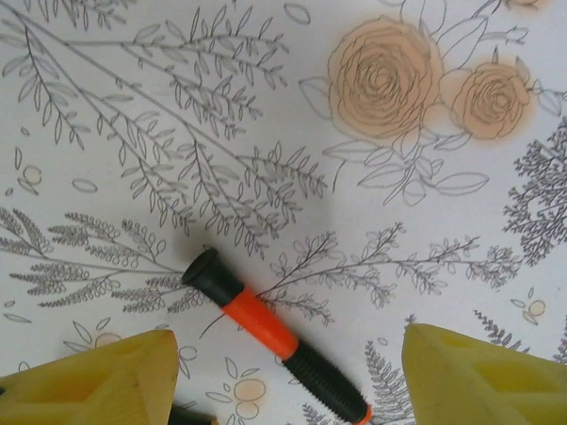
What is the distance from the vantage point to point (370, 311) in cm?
14.7

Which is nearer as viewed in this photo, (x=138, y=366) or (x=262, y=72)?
(x=138, y=366)

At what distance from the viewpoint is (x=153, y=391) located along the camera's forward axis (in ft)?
0.260

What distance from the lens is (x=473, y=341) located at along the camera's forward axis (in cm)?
8.0

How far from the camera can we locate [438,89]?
0.127 metres

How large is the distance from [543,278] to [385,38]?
117 mm

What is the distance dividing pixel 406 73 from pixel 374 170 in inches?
1.35

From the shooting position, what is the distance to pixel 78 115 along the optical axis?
0.385ft

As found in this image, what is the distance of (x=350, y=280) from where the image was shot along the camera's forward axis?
14.2cm

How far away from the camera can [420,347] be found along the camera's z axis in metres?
0.082

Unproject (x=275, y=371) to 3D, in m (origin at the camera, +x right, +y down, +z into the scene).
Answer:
(-0.003, 0.065, 0.149)

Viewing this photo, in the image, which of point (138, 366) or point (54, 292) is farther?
point (54, 292)

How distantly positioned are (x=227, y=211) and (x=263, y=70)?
0.049 metres

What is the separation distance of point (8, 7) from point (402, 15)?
0.399 ft

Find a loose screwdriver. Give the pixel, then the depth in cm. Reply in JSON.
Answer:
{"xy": [262, 328], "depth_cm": 13.6}

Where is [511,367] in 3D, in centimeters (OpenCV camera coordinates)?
(4.4, 3.0, 7.0)

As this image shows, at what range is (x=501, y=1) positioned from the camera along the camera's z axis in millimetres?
122

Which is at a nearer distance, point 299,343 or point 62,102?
point 62,102
